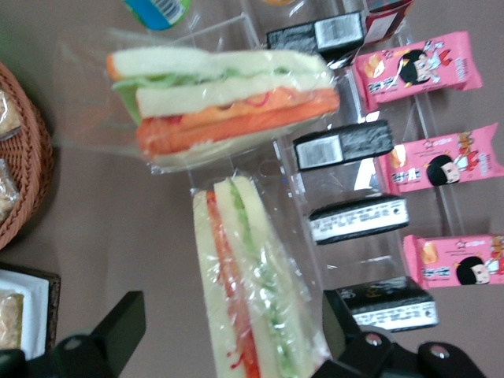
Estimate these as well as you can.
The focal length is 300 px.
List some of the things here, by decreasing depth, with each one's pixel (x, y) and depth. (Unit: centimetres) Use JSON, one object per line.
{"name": "wrapped bread", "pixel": [9, 192], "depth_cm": 38.6}
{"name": "wrapped bread", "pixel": [9, 118], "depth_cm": 37.9}
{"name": "brown wicker basket", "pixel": [28, 154], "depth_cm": 35.9}
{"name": "pink snack package", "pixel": [441, 262], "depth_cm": 29.9}
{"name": "pink snack package", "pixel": [382, 76], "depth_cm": 29.6}
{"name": "pink snack package", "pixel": [464, 157], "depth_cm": 28.9}
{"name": "small black box", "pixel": [398, 304], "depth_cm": 23.4}
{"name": "small black box", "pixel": [367, 216], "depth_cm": 23.1}
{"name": "small black box", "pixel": [349, 143], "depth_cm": 22.9}
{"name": "small black box", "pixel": [339, 39], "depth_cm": 22.5}
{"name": "wrapped sandwich", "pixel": [261, 323], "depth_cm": 15.3}
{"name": "wrapped sandwich", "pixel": [189, 106], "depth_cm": 14.9}

